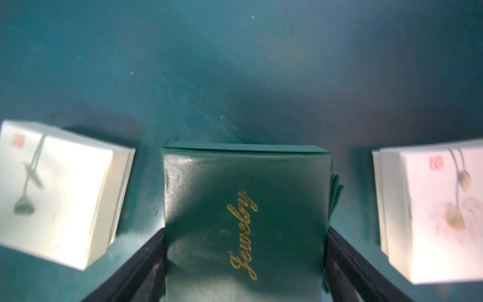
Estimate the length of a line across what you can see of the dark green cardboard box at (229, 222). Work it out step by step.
True span ≈ 7.9 cm
Opposite edges: (165, 222), (328, 222)
Span in the image = 328 - 165 = 163 px
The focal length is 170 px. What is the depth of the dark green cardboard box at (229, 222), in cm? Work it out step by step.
Depth = focal length · true span / span in the image = 170 · 7.9 / 163 = 8.2 cm
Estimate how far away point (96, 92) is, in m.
0.164
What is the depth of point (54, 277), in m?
0.168
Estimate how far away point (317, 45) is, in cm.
15.7
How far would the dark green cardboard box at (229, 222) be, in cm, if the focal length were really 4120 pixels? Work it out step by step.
Depth = focal length · true span / span in the image = 4120 · 7.9 / 163 = 199.7 cm
